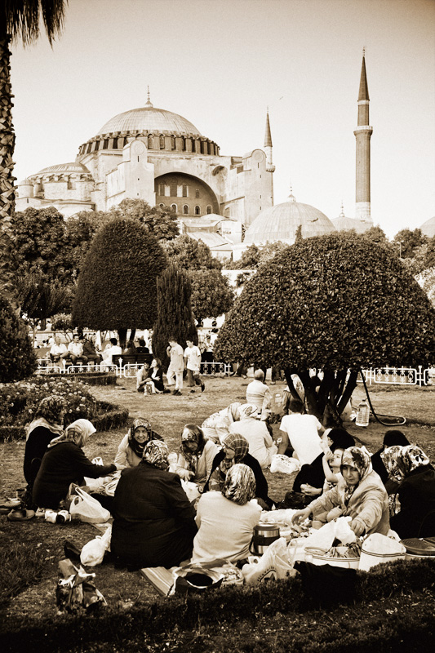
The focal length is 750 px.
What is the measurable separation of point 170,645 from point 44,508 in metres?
2.35

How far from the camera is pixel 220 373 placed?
19.4 meters

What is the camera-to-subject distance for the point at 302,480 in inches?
240

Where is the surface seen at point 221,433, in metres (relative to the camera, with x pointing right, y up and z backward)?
(0.04, -1.05, -7.30)

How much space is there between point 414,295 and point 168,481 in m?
5.66

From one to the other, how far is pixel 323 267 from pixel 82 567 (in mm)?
6147

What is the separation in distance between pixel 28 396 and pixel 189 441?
432 centimetres

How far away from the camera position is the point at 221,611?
3682mm

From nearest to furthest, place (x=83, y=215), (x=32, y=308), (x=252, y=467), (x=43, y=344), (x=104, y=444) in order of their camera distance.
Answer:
1. (x=252, y=467)
2. (x=104, y=444)
3. (x=32, y=308)
4. (x=43, y=344)
5. (x=83, y=215)

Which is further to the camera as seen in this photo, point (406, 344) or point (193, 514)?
point (406, 344)

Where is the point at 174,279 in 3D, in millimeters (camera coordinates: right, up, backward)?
(-1076, 1168, -18547)

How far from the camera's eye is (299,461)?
7281 millimetres

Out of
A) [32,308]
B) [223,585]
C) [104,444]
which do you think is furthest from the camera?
[32,308]

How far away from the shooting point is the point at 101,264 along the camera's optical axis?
27.2 metres

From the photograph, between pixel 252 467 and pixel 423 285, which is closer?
pixel 252 467

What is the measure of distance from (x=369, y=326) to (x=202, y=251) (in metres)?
43.3

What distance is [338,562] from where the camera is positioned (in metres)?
4.21

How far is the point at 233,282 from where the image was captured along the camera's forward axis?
56.1 metres

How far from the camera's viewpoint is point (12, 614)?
3758 mm

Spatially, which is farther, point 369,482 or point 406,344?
point 406,344

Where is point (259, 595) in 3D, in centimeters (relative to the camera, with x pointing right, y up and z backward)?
(21, -135, -374)

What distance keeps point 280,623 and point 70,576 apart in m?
1.07

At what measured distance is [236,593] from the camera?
3.72 m
